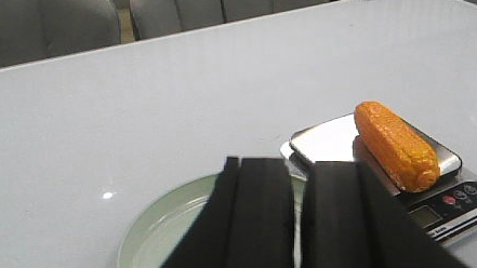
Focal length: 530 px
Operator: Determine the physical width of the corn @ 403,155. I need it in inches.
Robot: ~1.8 inches
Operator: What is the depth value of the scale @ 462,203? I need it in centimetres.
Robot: ~49.7 centimetres
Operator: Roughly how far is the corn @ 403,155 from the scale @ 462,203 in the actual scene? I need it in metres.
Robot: ~0.077 metres
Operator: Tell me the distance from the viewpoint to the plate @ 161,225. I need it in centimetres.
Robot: ~47.8 centimetres
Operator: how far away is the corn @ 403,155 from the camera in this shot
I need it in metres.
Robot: ~0.479 metres
